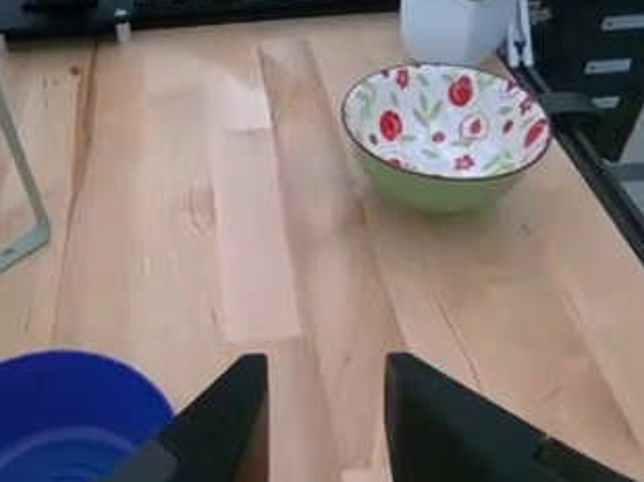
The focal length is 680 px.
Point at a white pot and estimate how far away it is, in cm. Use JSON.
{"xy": [455, 28], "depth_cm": 49.0}
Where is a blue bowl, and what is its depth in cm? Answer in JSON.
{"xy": [40, 422], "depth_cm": 30.5}
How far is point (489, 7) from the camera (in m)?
0.48
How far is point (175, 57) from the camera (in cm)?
55.5
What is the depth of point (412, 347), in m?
0.34
